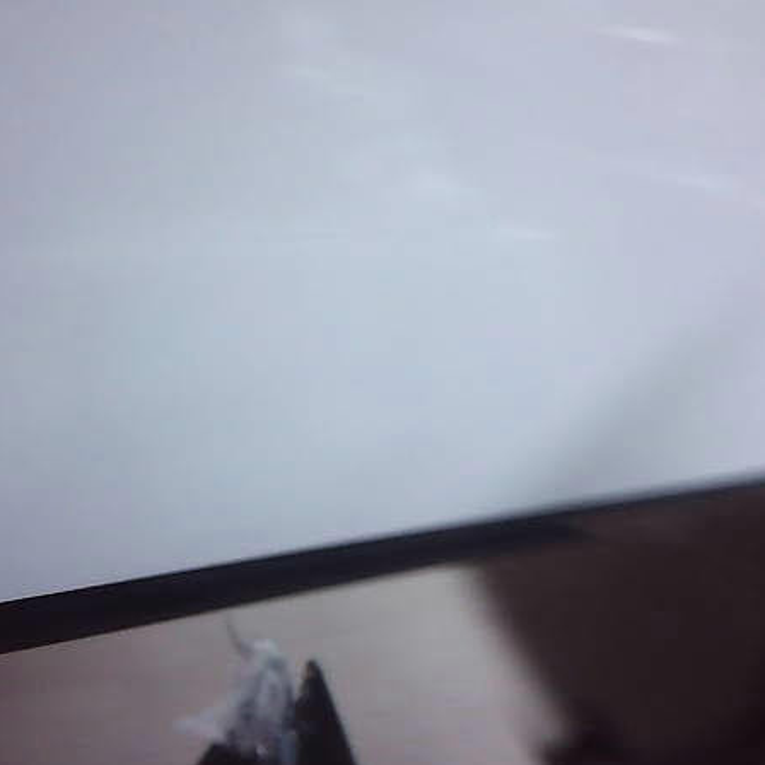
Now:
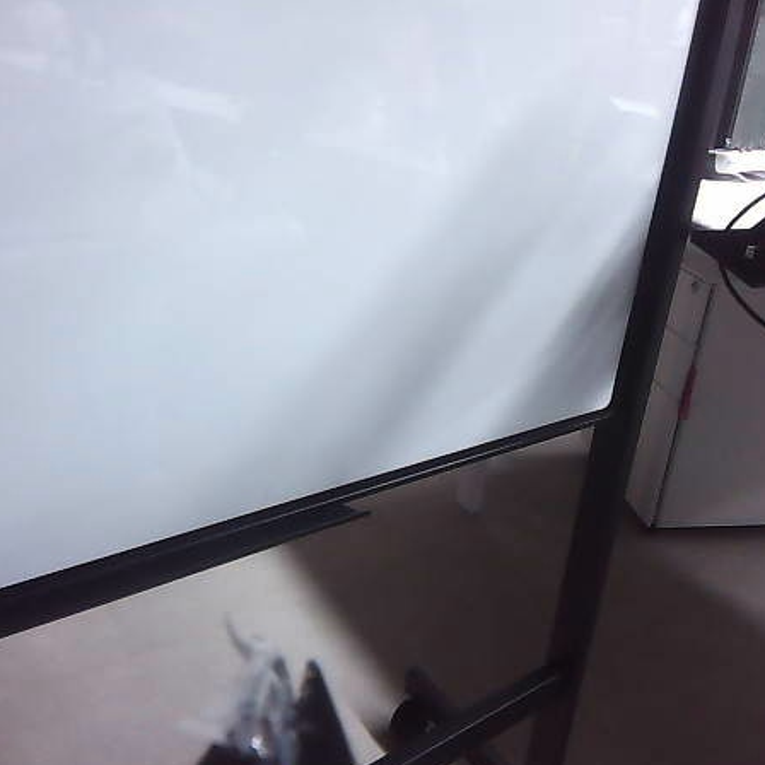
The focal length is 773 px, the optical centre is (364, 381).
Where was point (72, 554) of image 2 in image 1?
[309, 537]
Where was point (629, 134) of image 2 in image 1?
out of view
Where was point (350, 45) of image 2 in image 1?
[640, 50]
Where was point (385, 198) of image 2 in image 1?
[653, 211]
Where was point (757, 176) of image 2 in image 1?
out of view
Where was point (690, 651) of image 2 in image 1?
out of view
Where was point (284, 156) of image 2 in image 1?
[556, 164]
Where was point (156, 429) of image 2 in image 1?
[398, 427]
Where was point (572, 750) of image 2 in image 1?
out of view
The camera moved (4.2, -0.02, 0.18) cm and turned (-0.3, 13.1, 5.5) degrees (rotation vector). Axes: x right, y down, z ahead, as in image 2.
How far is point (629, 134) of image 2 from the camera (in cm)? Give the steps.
Same point in image 1: out of view, so can't triangulate
Depth by eye ≈ 62.2 cm
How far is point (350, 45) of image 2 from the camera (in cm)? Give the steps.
Same point in image 1: (640, 50)
Lens distortion: small
With the camera's turn undone = (640, 50) rotated by (0.3, -13.1, -5.5) degrees = (422, 46)
Shift in x = 422 − 350 = 72 px
Pixels from centre = 422 − 364 = 58 px
Depth = (focal length × move right − pixels from centre × move ahead) ÷ shift = (773 × 4.2 − 58 × 0.18) ÷ 72 = (3246.6 − 10.44) ÷ 72 = 3236.16 ÷ 72 = 44.9 cm
